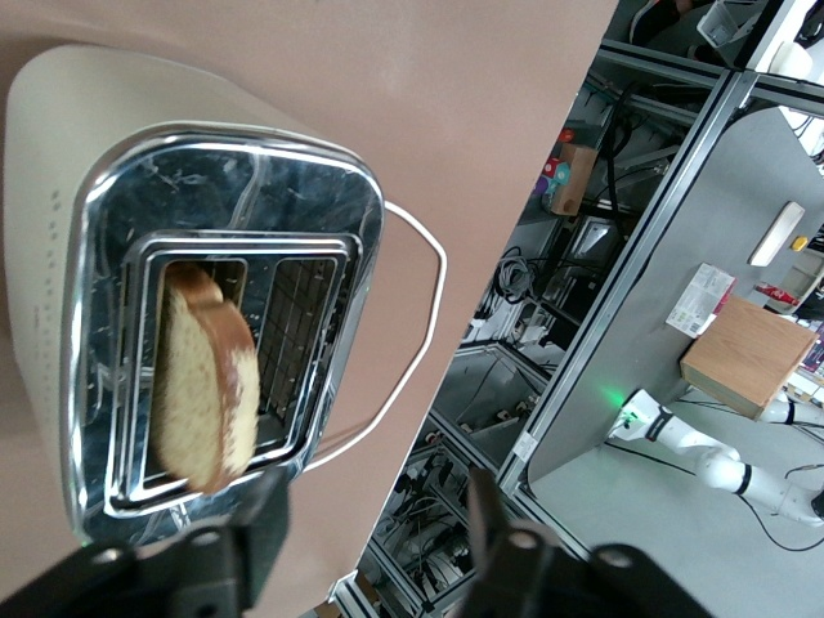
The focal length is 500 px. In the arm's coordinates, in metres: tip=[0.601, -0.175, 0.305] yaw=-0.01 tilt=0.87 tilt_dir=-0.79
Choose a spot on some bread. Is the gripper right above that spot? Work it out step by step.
Bread: pixel (207, 380)
Going straight down, the gripper lands at: (248, 342)
Error right in the picture ≈ -0.021 m
Error up in the picture ≈ -0.013 m
Picture right, in the arm's axes = (cos(yaw), sin(yaw)) = (cos(-0.01), sin(-0.01)) = (1.000, -0.010)
Picture up, in the arm's axes = (-sin(yaw), cos(yaw)) = (0.010, 1.000)
Move = error right · picture right + error up · picture up = -0.021 · (1.000, -0.010) + (-0.013) · (0.010, 1.000) = (-0.021, -0.013) m
New position = tip + move = (0.601, -0.175) + (-0.021, -0.013) = (0.580, -0.188) m
Distance to move = √((-0.021)² + (-0.013)²) = 0.025 m
Lined up (within 0.02 m)? 0.025 ≥ 0.02, so no
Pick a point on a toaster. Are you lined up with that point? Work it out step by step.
Toaster: pixel (147, 166)
Going straight down, the gripper lands at: (248, 342)
Error right in the picture ≈ -0.010 m
Error up in the picture ≈ 0.075 m
Picture right, in the arm's axes = (cos(yaw), sin(yaw)) = (cos(-0.01), sin(-0.01)) = (1.000, -0.010)
Picture up, in the arm's axes = (-sin(yaw), cos(yaw)) = (0.010, 1.000)
Move = error right · picture right + error up · picture up = -0.010 · (1.000, -0.010) + 0.075 · (0.010, 1.000) = (-0.009, 0.075) m
New position = tip + move = (0.601, -0.175) + (-0.009, 0.075) = (0.592, -0.100) m
Distance to move = √((-0.009)² + 0.075²) = 0.076 m
Lined up (within 0.02 m)? 0.076 ≥ 0.02, so no
